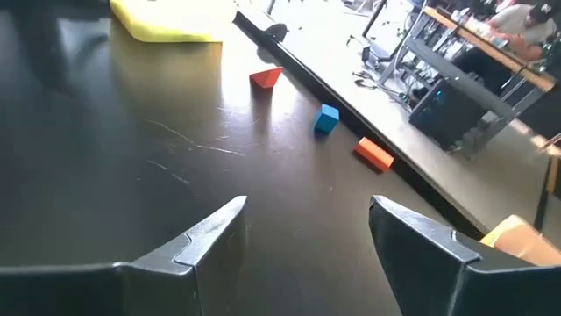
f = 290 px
1. If I want to set a napkin beside the red block @ (265, 77) on the side facing the orange-red block @ (374, 153), which side of the red block @ (265, 77) is that in the image, right or left?
a) left
b) right
b
2. Were the wrist camera rolled upside down about its lens axis, would the red block @ (265, 77) show up to the left or right of the orange-red block @ (374, 153)?
a) right
b) left
a
